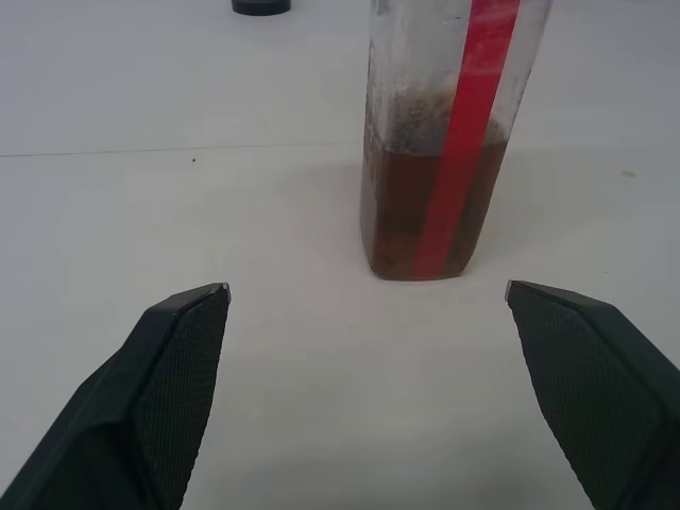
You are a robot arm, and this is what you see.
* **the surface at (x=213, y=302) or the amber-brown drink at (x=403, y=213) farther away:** The amber-brown drink at (x=403, y=213)
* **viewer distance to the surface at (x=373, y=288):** 180 mm
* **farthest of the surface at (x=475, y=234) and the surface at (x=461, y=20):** The surface at (x=475, y=234)
